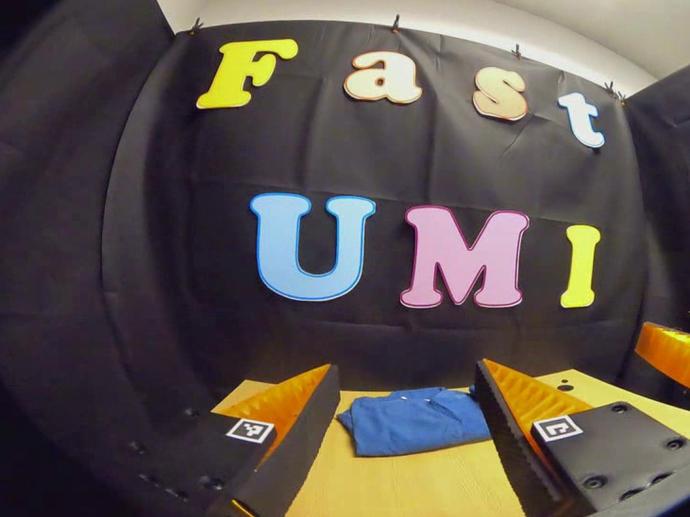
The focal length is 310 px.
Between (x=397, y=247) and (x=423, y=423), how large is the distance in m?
0.51

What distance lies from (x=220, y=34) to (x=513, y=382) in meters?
1.27

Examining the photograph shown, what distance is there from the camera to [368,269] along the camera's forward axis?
794 mm

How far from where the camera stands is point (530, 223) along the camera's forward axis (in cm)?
73.5

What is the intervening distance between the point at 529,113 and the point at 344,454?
46.56 inches

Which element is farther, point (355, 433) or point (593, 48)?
point (593, 48)

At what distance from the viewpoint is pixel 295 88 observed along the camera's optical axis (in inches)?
29.25

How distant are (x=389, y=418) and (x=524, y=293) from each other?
1.774 ft

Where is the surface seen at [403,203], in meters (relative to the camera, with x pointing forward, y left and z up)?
(0.764, -0.151, 0.164)

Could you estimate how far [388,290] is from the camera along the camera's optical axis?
797 mm

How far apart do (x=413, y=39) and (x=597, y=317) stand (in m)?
1.27

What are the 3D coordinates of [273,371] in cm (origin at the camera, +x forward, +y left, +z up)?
(87.1, 23.7, -39.9)

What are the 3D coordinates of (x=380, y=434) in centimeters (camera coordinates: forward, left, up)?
(53.9, -5.3, -42.8)

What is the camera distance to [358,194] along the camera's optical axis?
2.537 feet

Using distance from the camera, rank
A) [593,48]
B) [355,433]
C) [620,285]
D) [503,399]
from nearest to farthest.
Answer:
[503,399]
[355,433]
[620,285]
[593,48]

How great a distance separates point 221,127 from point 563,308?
121.0 cm

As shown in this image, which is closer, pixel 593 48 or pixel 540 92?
pixel 540 92

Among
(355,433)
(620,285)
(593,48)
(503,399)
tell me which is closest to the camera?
(503,399)

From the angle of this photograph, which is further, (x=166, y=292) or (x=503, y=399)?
(x=166, y=292)

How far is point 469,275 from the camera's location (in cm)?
75.9

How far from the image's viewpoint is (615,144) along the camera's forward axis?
720mm

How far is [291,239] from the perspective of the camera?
2.608 ft

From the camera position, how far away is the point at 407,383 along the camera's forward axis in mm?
840
